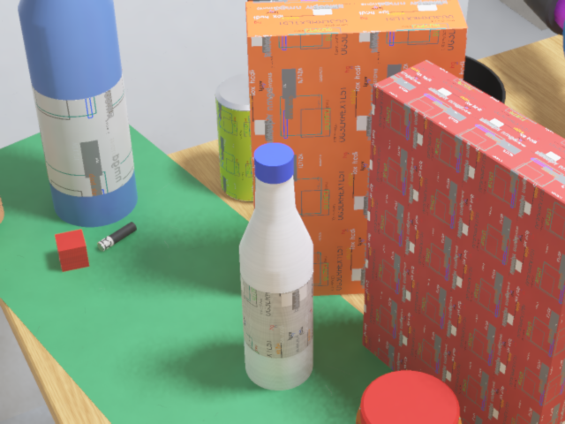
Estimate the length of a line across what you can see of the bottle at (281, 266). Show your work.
Actual size ~ 5.8 cm
Edges: (240, 266), (312, 266)
Size in the image = 312 - 240 = 72 px
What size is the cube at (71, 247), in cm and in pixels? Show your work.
Actual size ~ 3.7 cm
Edges: (68, 231), (76, 268)
Size in the image = sqrt((76 - 68)**2 + (268 - 231)**2) = 38 px
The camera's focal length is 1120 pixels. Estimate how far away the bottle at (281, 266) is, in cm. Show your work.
Distance = focal length * actual size / size in the image = 1120 * 5.8 / 72 = 90.2 cm
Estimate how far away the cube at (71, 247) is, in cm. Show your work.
Distance = focal length * actual size / size in the image = 1120 * 3.7 / 38 = 109.1 cm
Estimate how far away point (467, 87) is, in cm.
83.5
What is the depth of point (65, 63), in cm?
102.8
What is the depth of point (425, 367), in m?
0.94
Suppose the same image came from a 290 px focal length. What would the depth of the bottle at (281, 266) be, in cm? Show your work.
Distance = focal length * actual size / size in the image = 290 * 5.8 / 72 = 23.4 cm
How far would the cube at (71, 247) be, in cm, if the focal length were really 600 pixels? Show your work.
Distance = focal length * actual size / size in the image = 600 * 3.7 / 38 = 58.4 cm
